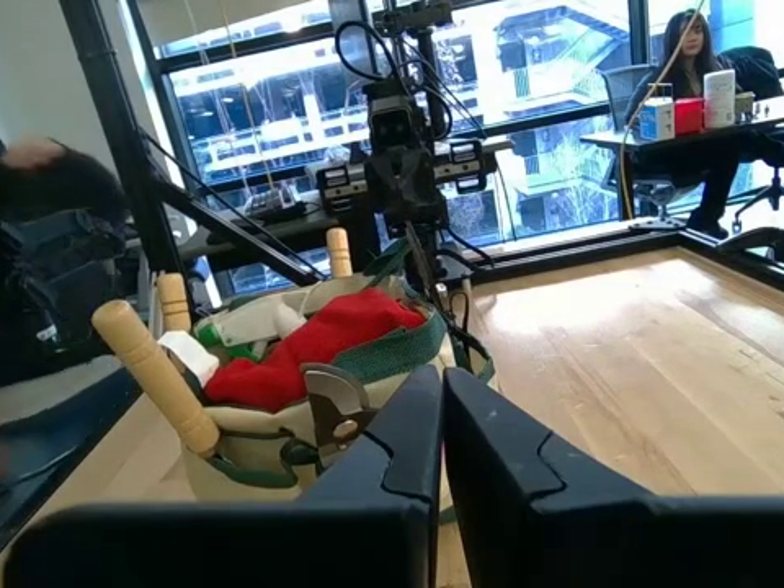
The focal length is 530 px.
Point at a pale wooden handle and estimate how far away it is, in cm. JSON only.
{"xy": [170, 280], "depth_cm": 35.9}
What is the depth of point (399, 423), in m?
0.077
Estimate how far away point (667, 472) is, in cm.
33.8
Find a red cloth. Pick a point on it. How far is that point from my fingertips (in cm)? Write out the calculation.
Where the fingertips would meet: pixel (448, 385), depth: about 10.9 cm
Red cloth: pixel (363, 316), depth: about 29.8 cm
Ahead = object depth - fingertip depth = 29.8 - 10.9 = 18.9 cm
Right of the fingertips: about -3.0 cm
Down from the fingertips: about -0.7 cm
Total distance = sqrt(ahead^2 + right^2 + down^2) = sqrt(18.9^2 + (-3.0)^2 + (-0.7)^2) = 19.1 cm
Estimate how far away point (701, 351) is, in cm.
47.2
